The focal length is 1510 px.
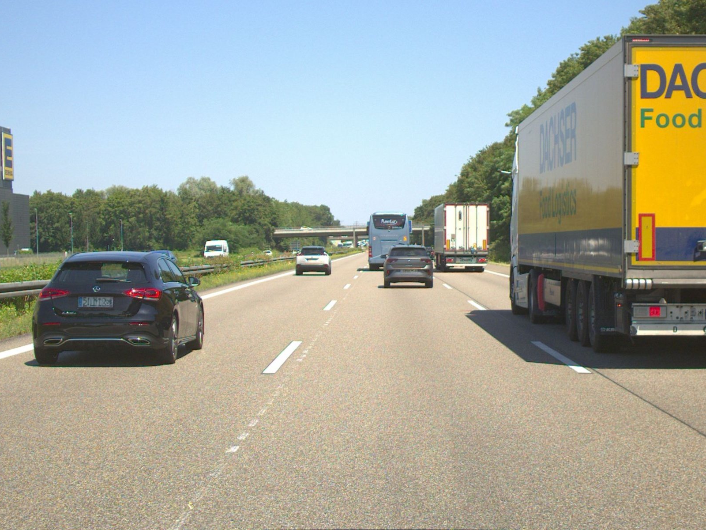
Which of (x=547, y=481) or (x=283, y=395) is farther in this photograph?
(x=283, y=395)

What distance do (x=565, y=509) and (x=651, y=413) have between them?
5057 mm

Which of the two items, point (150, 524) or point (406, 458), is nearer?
point (150, 524)

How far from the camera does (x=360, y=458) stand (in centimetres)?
1099

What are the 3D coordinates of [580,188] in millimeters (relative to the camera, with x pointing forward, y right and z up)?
(23372, 3532, 1173)

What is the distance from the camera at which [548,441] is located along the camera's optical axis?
11830mm

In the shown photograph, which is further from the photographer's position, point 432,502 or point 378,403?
point 378,403

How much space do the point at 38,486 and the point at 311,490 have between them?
1.76m

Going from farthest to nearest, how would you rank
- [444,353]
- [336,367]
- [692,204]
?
[444,353]
[336,367]
[692,204]

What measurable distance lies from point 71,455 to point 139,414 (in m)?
2.70

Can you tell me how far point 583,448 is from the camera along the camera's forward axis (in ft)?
37.3

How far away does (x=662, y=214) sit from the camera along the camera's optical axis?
54.2ft

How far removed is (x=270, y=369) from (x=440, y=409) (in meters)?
4.93

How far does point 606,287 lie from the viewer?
2133cm

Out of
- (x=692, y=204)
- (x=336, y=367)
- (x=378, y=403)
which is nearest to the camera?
(x=378, y=403)

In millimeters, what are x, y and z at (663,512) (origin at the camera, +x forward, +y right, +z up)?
(8648, 1782, -1409)

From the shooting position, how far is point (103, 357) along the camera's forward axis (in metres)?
17.1

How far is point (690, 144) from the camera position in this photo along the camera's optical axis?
55.2 feet

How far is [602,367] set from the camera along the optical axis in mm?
18737

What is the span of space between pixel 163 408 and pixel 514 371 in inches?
218

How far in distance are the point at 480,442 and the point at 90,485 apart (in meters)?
3.25

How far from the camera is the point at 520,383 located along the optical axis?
54.6 ft

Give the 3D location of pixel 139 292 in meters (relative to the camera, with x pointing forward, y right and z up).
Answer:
(17.21, -2.43, -0.31)
